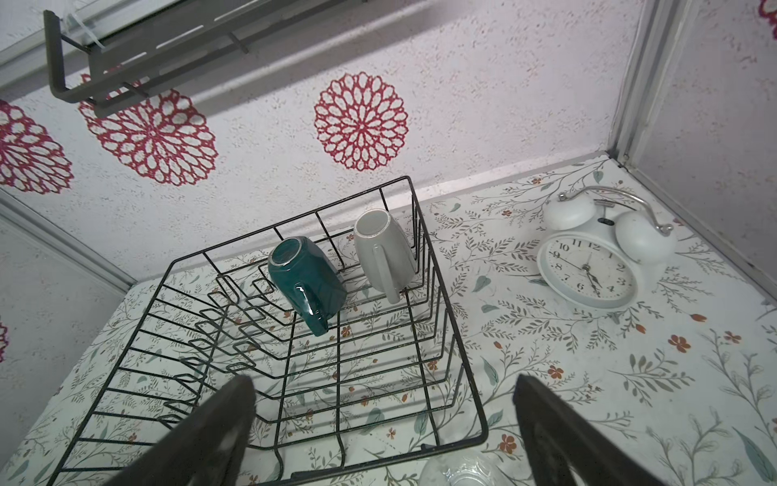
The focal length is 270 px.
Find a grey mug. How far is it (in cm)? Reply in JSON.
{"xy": [384, 253], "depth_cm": 36.0}
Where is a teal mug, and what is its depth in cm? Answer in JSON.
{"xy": [307, 281], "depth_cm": 37.6}
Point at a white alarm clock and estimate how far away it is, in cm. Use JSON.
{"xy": [589, 268], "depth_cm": 30.6}
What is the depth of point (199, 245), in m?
0.663
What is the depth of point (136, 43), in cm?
36.2
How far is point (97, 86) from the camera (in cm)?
32.4
